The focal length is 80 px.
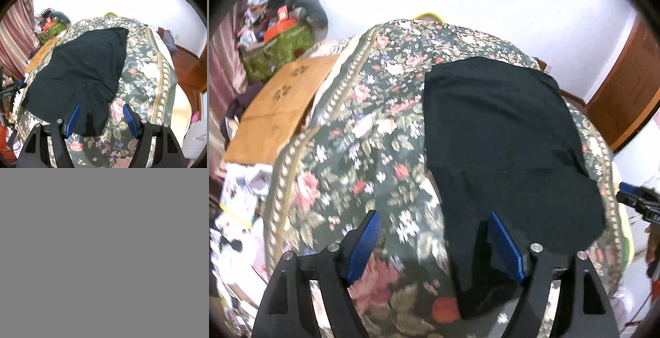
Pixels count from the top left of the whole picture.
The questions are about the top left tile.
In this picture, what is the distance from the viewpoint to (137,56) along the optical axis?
0.717 feet

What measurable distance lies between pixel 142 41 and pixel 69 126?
0.356 m

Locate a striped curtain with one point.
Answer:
(16, 38)

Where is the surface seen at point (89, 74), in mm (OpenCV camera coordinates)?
(-32, -31, 210)

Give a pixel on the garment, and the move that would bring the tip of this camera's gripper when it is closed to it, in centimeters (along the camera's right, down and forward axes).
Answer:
(83, 67), offset (-5.2, -8.8, 8.6)

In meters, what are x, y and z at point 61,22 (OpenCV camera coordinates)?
(-0.827, -1.324, 1.140)

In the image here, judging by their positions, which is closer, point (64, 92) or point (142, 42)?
point (64, 92)

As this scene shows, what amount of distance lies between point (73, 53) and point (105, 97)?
17.9 centimetres

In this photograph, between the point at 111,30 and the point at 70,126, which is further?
the point at 111,30

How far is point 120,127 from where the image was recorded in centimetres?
16.9

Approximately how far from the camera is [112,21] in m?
0.499

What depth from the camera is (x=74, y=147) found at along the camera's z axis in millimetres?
129

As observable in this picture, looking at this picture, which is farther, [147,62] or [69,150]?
[147,62]

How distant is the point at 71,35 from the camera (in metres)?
0.554

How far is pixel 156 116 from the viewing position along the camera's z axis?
0.522 feet

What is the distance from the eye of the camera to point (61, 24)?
3.786ft

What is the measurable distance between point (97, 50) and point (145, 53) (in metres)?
0.159

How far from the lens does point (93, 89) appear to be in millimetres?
199

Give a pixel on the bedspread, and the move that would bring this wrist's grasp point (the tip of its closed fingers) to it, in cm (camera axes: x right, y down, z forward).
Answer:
(144,80), offset (11.7, -5.1, 6.4)

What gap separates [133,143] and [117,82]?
0.168 m
